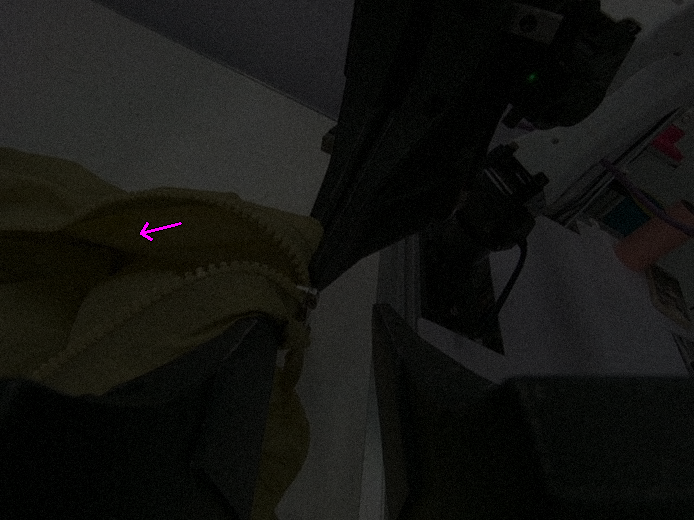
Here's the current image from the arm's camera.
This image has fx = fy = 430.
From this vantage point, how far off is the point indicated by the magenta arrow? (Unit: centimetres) 18.7
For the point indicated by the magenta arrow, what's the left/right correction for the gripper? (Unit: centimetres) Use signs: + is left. +8.2
